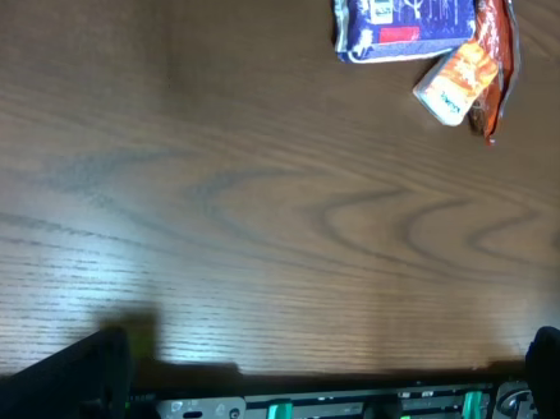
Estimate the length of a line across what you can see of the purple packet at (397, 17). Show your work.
Actual size ~ 12.5 cm
Endpoints: (336, 17), (474, 17)
Apparent size = 474 - 336 = 138 px
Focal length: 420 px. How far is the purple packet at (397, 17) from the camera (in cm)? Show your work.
Depth = focal length * actual size / apparent size = 420 * 12.5 / 138 = 38.0 cm
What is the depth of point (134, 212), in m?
0.33
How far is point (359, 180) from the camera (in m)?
0.41
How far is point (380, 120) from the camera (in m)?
0.41
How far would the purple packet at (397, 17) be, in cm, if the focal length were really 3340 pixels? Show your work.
Depth = focal length * actual size / apparent size = 3340 * 12.5 / 138 = 302.5 cm
